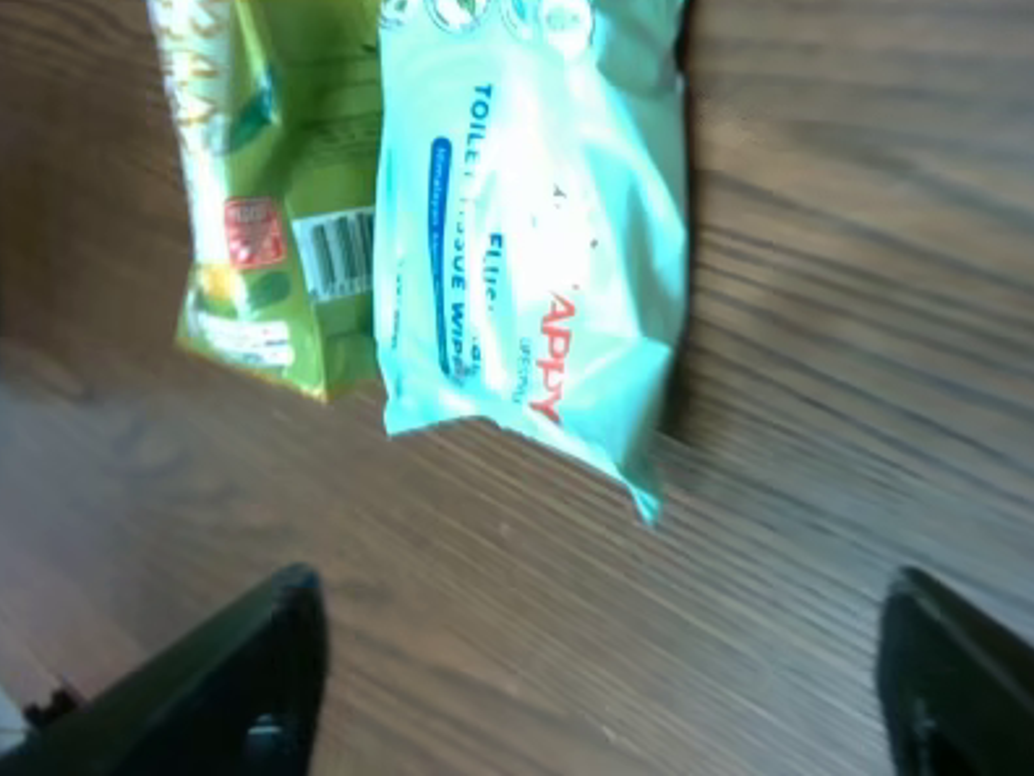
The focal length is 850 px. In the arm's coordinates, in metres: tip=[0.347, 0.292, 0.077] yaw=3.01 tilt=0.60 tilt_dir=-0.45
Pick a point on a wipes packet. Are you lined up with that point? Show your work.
Wipes packet: at (533, 158)
Where the gripper would land if it went straight down: (838, 392)
Offset right in the image: about -0.051 m
Offset up in the image: about 0.044 m
Image right, in the arm's axes = (cos(yaw), sin(yaw)) = (cos(3.01), sin(3.01)) = (-0.991, 0.131)
Image up, in the arm's axes = (-sin(yaw), cos(yaw)) = (-0.131, -0.991)
Move = offset right * image right + offset up * image up = -0.051 * (-0.991, 0.131) + 0.044 * (-0.131, -0.991) = (0.045, -0.050) m
Goal = tip + move = (0.347, 0.292) + (0.045, -0.050) = (0.392, 0.242) m
Length of the move = sqrt(0.045^2 + (-0.050)^2) = 0.067 m
Lined up (within 0.02 m)? 0.067 >= 0.02, so no
